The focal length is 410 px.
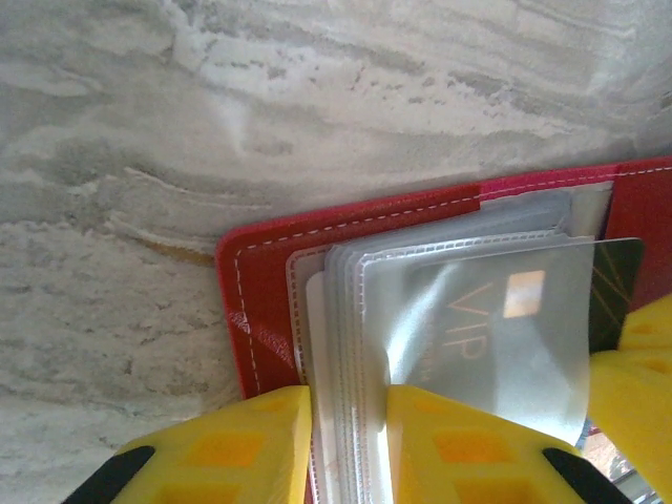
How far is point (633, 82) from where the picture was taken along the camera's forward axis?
10.2 centimetres

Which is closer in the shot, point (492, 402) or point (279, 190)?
point (279, 190)

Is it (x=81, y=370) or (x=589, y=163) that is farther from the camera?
(x=589, y=163)

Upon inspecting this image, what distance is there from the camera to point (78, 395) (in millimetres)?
75

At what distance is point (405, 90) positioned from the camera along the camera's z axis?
0.078 metres

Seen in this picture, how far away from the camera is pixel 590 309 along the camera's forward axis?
0.324 ft

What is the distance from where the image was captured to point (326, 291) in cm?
8.3

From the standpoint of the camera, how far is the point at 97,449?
0.081 metres

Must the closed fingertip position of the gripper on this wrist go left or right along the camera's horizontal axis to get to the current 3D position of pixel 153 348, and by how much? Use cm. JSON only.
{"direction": "left", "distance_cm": 3.7}

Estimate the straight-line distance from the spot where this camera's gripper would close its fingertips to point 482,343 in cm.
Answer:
3.5

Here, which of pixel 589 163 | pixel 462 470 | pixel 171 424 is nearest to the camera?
pixel 462 470

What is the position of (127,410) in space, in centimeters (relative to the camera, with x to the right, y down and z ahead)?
(-4.2, 3.1, 8.0)

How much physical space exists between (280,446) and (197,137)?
0.167 feet

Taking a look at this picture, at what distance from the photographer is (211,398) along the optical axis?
87 millimetres

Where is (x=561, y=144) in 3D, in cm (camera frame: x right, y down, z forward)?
(5.4, -2.7, 10.0)

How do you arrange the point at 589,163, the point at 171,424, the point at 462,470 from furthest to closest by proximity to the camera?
1. the point at 589,163
2. the point at 171,424
3. the point at 462,470

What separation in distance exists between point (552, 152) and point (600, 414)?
2.61 inches

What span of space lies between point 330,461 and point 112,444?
47 millimetres

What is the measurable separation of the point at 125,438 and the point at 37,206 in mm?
50

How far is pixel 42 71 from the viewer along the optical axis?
0.055 metres

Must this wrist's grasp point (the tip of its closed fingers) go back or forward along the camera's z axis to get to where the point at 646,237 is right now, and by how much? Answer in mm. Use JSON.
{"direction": "forward", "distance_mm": 32}

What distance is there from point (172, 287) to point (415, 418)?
49 millimetres

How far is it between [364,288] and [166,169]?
0.041 metres

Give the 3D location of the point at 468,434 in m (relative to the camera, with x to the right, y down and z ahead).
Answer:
(0.022, 0.031, 0.069)

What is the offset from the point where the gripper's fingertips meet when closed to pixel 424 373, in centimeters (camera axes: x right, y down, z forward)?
(1.8, -0.7, 0.1)

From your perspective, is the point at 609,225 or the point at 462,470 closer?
the point at 462,470

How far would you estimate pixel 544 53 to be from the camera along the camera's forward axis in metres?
0.088
